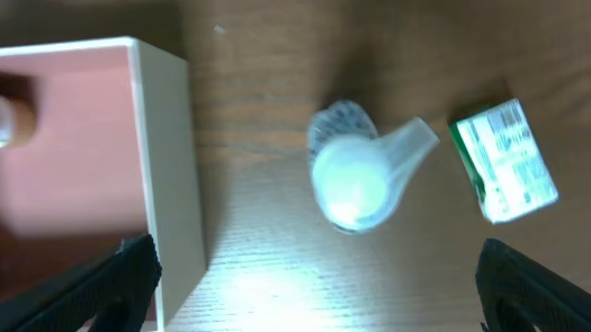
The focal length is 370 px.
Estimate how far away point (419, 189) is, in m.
0.32
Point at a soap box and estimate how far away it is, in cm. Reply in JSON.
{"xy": [501, 156], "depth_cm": 28.5}
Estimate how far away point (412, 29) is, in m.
0.31
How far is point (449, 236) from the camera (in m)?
0.32
